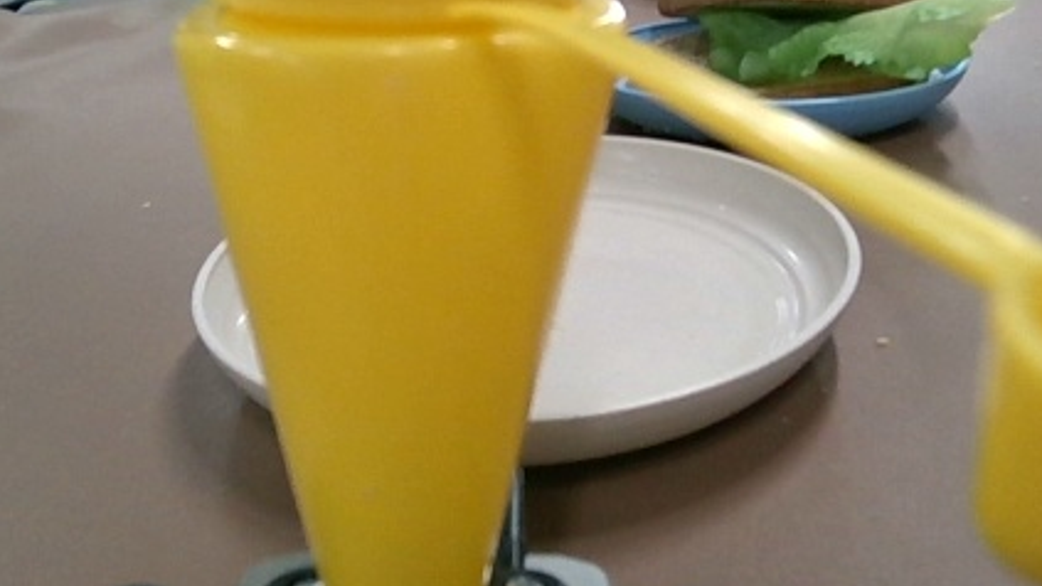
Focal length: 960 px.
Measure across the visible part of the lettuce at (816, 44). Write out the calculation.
Real span ~ 12.8 cm
Edges: (711, 53), (981, 31)
Span in pixels = sqrt((981 - 711)**2 + (53 - 31)**2) = 271 px
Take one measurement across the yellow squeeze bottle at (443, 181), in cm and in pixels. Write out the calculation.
Real span ~ 4.0 cm
Edges: (201, 134), (576, 208)
Span in pixels = sqrt((576 - 201)**2 + (208 - 134)**2) = 382 px
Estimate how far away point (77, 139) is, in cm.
53.2
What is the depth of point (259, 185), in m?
0.095
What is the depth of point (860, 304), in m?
0.293
